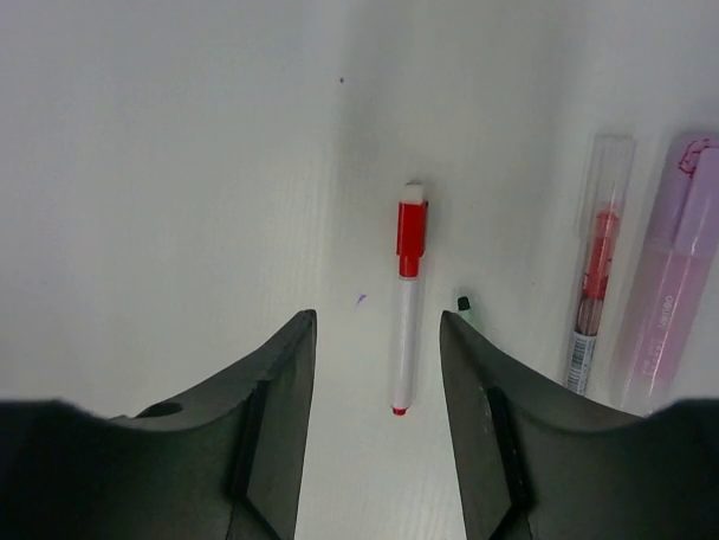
Relative to my fingers, the red pen at (407, 315) is on my right.
The lateral offset of the pink pen at (677, 268) from the gripper fingertips is 117 mm to the right.
The pink pen at (677, 268) lies ahead of the gripper tips, along the gripper axis, by 32 mm.
The forward offset of the red pen at (407, 315) from the gripper's fingertips along the tool axis is 39 mm.
